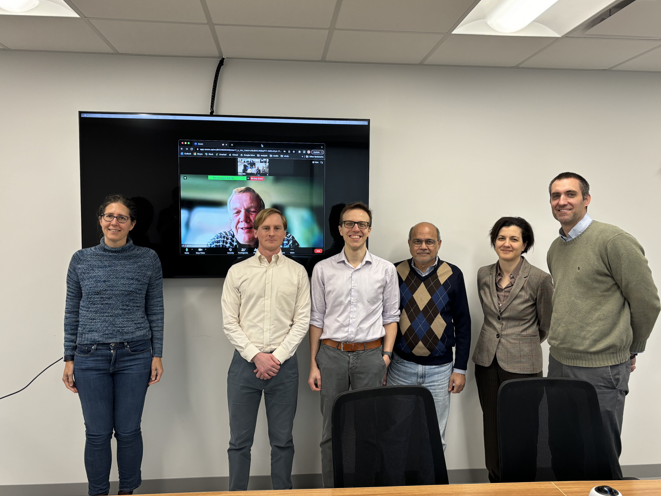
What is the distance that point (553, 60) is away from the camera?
10.1 ft

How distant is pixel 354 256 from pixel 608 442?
60.9 inches

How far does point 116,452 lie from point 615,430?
9.79 feet

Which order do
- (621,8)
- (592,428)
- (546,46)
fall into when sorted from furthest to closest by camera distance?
(546,46)
(621,8)
(592,428)

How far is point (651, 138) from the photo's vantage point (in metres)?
3.35

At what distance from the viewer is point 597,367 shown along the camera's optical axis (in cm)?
232

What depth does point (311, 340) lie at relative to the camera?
9.04 feet

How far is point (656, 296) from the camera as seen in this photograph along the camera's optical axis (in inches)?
87.4

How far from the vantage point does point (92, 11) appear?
7.82ft

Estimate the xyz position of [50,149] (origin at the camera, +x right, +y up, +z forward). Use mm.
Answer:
(-1828, 644, 2956)

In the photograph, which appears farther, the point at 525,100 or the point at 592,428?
the point at 525,100

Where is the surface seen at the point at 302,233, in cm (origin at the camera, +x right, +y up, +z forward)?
(-19, 10, 299)

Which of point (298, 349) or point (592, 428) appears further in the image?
point (298, 349)

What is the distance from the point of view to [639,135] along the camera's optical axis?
3.34 meters

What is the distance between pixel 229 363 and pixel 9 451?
151cm

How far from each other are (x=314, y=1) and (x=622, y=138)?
2503mm

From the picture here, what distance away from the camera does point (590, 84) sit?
3304 mm

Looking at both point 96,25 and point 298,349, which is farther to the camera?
point 298,349

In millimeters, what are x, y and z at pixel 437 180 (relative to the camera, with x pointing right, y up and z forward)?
(764, 481, 3221)

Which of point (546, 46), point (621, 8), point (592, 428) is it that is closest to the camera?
point (592, 428)

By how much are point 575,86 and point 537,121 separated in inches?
15.0

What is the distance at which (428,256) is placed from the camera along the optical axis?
2.80 metres

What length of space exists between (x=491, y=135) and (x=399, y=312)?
1481 mm
